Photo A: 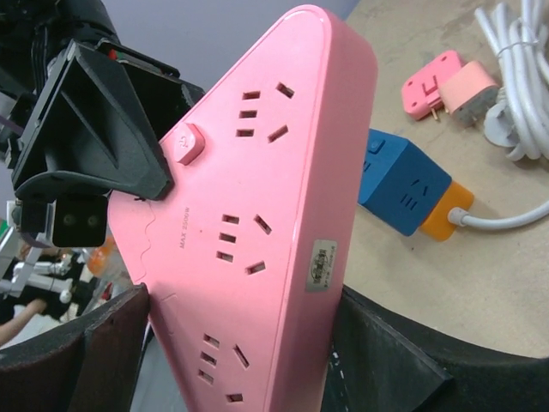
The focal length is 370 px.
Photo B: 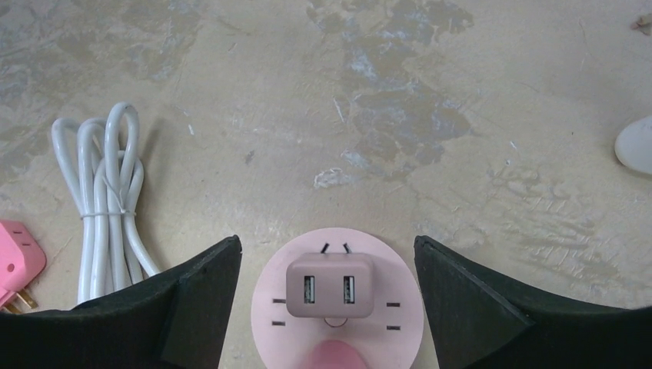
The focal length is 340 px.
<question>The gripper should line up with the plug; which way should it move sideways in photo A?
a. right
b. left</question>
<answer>a.</answer>
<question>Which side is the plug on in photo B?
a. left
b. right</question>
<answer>a.</answer>
